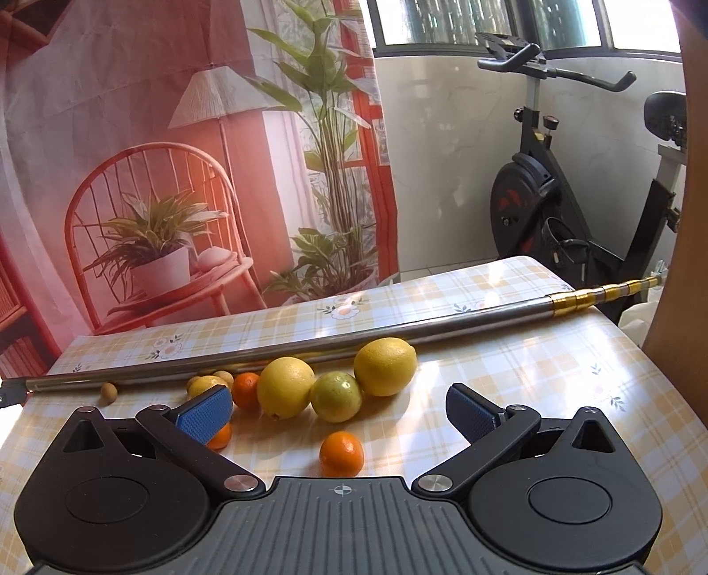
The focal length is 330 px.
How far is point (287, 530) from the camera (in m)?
0.046
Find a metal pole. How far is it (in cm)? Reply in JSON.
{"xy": [354, 339], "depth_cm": 35.8}
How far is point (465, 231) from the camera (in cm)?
141.0
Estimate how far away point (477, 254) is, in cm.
145.4
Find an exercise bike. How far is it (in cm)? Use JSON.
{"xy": [571, 201], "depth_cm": 75.8}
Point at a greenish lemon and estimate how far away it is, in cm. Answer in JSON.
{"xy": [336, 397], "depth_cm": 27.7}
